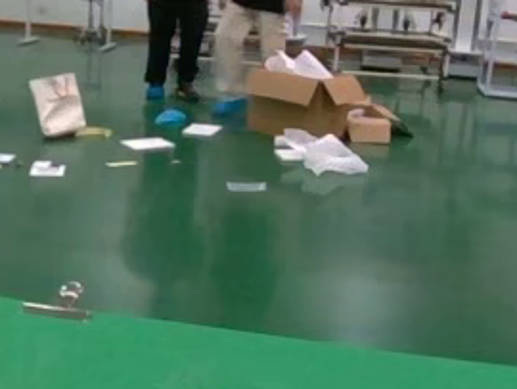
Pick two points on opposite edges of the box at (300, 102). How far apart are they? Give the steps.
Real size: about 66.5 cm
Edges: (247, 102), (362, 102)
Size in pixels = 362 - 247 = 115 px
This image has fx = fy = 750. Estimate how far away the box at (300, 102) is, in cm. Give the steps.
Distance from the camera = focal length * real size / size in pixels = 750 * 66.5 / 115 = 433.7 cm
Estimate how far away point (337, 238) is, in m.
3.067
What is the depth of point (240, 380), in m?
0.701
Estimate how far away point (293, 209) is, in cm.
333.4
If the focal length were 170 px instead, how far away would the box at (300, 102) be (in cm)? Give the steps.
Distance from the camera = focal length * real size / size in pixels = 170 * 66.5 / 115 = 98.3 cm
